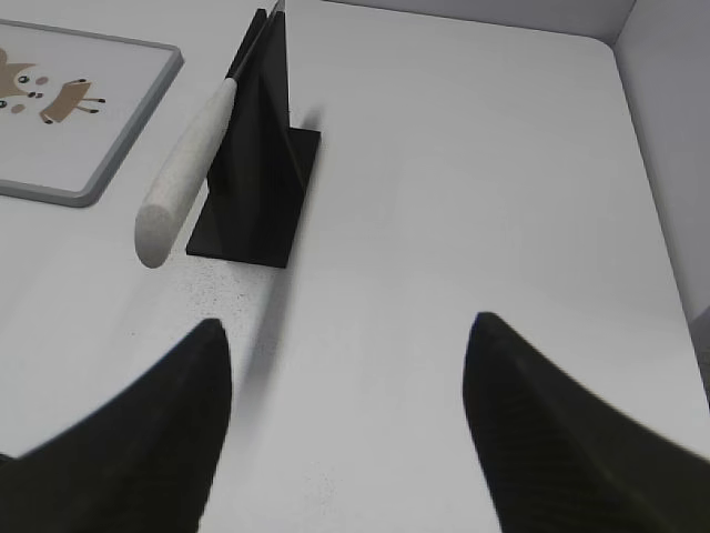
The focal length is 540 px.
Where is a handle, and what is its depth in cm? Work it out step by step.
Pixel: (185, 171)
Endpoints: (166, 161), (204, 179)
Span in the image = √((204 - 166)² + (179 - 161)²) = 42 px
Physical span ≈ 2.0 cm
Distance = focal length · physical span / span in the image = 540 · 2.0 / 42 = 25.7 cm
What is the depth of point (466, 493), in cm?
33.2
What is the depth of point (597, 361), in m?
0.39
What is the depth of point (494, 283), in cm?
42.7
